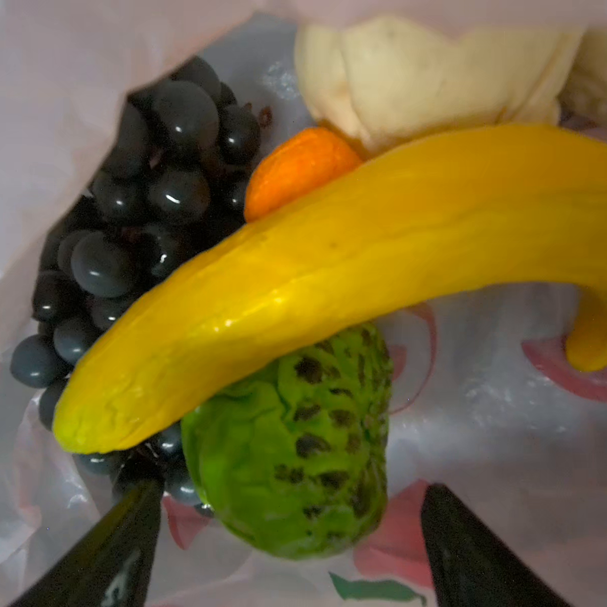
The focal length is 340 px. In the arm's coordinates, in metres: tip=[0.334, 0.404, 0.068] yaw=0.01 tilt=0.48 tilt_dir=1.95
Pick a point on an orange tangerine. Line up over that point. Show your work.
Orange tangerine: at (294, 163)
Where the gripper would land: (288, 498)
Error right in the picture: about 0.003 m
Error up in the picture: about 0.087 m
Picture right, in the arm's axes = (cos(yaw), sin(yaw)) = (cos(0.01), sin(0.01)) = (1.000, 0.010)
Picture up, in the arm's axes = (-sin(yaw), cos(yaw)) = (-0.010, 1.000)
Move = error right * picture right + error up * picture up = 0.003 * (1.000, 0.010) + 0.087 * (-0.010, 1.000) = (0.002, 0.087) m
Target = tip + move = (0.334, 0.404) + (0.002, 0.087) = (0.336, 0.491) m
Distance to move = sqrt(0.002^2 + 0.087^2) = 0.087 m
Lined up before moving (within 0.02 m)? 0.087 >= 0.02, so no
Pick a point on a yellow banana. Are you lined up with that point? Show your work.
Yellow banana: at (378, 263)
Where the gripper would land: (288, 498)
Error right in the picture: about 0.023 m
Error up in the picture: about 0.058 m
Picture right, in the arm's axes = (cos(yaw), sin(yaw)) = (cos(0.01), sin(0.01)) = (1.000, 0.010)
Picture up, in the arm's axes = (-sin(yaw), cos(yaw)) = (-0.010, 1.000)
Move = error right * picture right + error up * picture up = 0.023 * (1.000, 0.010) + 0.058 * (-0.010, 1.000) = (0.022, 0.058) m
Target = tip + move = (0.334, 0.404) + (0.022, 0.058) = (0.356, 0.462) m
Distance to move = sqrt(0.022^2 + 0.058^2) = 0.062 m
Lined up (within 0.02 m)? 0.062 >= 0.02, so no
